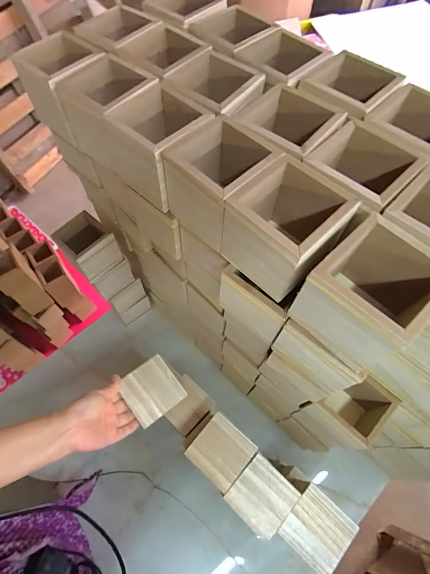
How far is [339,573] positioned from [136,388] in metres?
1.258

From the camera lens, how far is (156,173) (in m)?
0.355

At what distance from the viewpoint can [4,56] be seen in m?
1.685

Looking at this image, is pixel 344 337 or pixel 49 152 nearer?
pixel 344 337

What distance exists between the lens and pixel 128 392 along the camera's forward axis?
0.518m

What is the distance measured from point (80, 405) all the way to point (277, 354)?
11.47 inches

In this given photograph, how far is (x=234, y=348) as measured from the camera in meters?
0.610

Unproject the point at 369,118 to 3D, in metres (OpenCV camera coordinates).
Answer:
(0.164, -0.179, 0.358)

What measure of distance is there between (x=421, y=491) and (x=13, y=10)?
114.04 inches

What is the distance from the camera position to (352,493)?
2.508 feet

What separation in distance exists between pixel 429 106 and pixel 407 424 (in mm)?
458

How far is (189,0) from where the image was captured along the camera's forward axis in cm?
52.3

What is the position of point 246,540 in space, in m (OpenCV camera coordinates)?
(0.071, 0.585, 0.703)

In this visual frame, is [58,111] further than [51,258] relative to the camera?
No

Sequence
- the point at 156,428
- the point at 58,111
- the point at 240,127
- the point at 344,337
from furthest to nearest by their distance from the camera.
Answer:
the point at 156,428
the point at 58,111
the point at 240,127
the point at 344,337

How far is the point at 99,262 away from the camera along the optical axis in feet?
2.134

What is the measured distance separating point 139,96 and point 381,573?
59.32 inches

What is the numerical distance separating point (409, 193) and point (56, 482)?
913 millimetres

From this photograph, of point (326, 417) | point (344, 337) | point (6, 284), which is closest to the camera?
point (344, 337)

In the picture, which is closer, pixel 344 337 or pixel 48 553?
pixel 344 337

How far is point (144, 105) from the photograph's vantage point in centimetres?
38.2

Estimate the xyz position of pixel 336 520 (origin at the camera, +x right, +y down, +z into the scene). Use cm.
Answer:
(18.7, 36.6, 48.6)

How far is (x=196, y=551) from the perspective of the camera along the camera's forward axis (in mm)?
701
